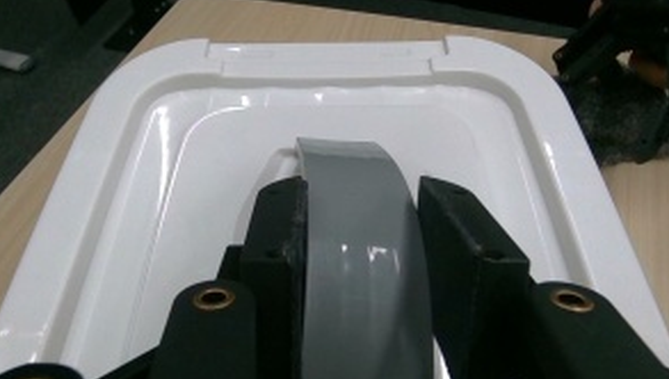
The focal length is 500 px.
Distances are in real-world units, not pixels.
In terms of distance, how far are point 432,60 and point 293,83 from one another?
2.05 inches

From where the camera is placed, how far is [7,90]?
5.363 feet

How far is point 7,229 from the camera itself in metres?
0.437

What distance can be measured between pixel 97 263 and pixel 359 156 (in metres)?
0.079

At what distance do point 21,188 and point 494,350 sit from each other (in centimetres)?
51.0

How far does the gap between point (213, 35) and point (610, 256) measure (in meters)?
0.569

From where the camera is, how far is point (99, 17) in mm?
1876

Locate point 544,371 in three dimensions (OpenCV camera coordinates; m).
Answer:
(0.026, 0.023, 0.063)

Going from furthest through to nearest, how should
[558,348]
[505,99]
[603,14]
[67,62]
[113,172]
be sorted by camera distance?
[67,62] → [603,14] → [505,99] → [113,172] → [558,348]

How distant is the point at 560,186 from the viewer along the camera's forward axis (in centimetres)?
14.3

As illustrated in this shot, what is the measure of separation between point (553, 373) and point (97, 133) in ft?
0.504

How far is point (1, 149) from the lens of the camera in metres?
1.456

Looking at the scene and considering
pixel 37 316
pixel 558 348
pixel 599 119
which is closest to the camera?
pixel 558 348

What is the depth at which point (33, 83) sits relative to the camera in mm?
1649

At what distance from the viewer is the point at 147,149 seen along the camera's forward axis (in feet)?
0.557

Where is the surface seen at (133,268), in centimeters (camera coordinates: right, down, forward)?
(-5.7, 2.2, 13.8)

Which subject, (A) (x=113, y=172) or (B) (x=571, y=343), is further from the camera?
(A) (x=113, y=172)

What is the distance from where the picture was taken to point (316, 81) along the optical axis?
184 mm

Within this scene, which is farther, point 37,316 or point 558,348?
point 37,316

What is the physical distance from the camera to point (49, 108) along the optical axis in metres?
1.560

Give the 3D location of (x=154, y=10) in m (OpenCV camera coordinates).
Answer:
(-0.622, -0.618, 1.677)

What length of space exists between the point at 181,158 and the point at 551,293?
5.17 inches
